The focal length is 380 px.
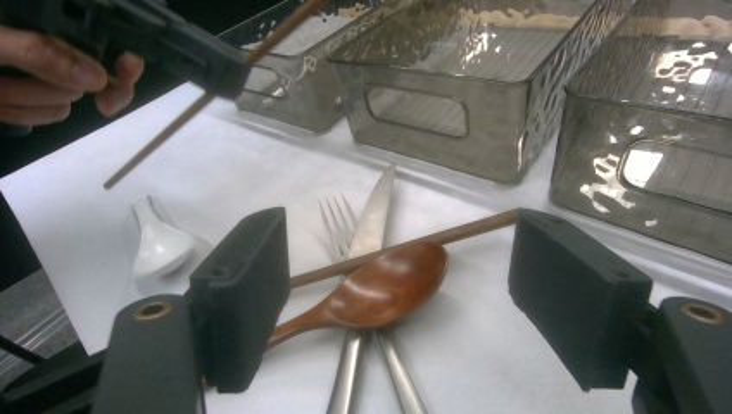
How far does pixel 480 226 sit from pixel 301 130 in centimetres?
22.3

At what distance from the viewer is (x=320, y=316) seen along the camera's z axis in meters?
0.189

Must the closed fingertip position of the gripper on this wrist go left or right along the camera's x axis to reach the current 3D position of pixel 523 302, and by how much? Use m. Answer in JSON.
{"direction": "right", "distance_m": 0.028}

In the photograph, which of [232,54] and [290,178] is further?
[290,178]

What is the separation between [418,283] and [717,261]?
0.490 ft

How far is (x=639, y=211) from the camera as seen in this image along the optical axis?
19.3cm

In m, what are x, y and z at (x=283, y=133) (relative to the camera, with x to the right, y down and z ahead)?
(-0.080, -0.072, 0.370)

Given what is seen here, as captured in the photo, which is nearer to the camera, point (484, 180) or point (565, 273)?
point (565, 273)

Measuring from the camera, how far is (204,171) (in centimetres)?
35.3

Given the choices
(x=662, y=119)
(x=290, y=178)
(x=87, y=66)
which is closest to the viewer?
(x=662, y=119)

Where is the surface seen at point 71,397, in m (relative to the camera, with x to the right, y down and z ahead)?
(-0.051, 0.033, 0.064)

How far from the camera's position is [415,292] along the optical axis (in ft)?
0.595

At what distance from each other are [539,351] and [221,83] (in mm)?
206

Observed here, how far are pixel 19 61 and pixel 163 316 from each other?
18.5 centimetres

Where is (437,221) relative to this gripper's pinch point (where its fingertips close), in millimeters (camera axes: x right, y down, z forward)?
(38, 3, 134)

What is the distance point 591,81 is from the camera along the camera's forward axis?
0.208 m

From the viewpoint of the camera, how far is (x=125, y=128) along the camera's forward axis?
0.461m

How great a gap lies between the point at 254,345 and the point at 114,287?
0.247 m

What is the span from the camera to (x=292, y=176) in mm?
317

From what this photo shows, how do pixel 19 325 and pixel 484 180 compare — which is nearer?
pixel 484 180

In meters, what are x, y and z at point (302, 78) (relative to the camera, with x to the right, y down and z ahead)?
(-0.053, -0.108, 0.316)

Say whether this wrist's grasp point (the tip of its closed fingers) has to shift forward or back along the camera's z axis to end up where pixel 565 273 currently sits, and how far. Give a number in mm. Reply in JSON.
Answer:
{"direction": "back", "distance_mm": 39}

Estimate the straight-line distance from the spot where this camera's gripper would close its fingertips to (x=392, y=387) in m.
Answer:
0.102

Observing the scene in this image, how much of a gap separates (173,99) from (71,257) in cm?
26.9

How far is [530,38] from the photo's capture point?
1.321 ft

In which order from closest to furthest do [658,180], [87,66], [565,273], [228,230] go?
[565,273]
[87,66]
[658,180]
[228,230]

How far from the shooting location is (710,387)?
0.156 feet
